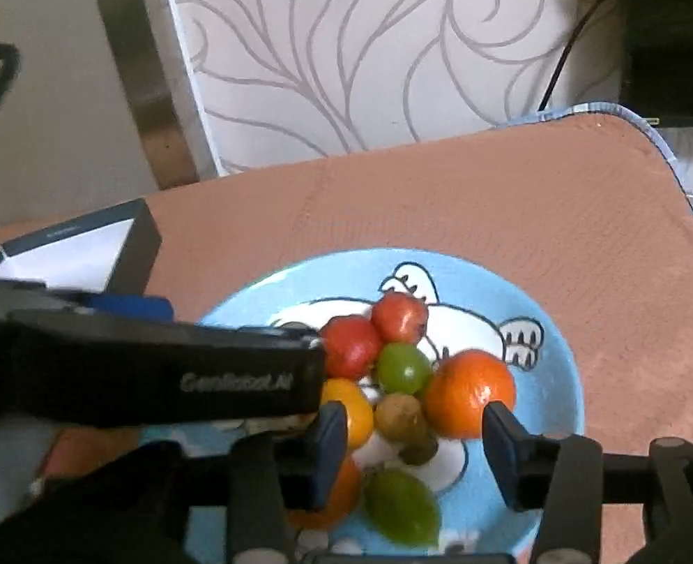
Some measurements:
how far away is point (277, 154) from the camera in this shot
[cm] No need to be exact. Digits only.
59
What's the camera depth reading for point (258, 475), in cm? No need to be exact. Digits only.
8
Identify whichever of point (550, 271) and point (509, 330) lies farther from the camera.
point (550, 271)
